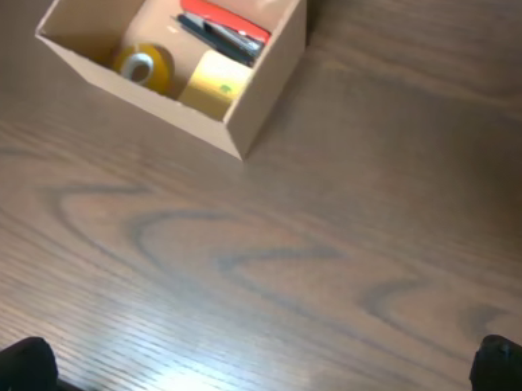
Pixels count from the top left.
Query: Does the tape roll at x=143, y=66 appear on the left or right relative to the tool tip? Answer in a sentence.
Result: The lateral correction needed for the tape roll at x=143, y=66 is to the left.
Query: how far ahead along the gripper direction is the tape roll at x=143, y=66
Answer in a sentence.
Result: For the fingertips to be even with the tape roll at x=143, y=66, the arm must advance 406 millimetres.
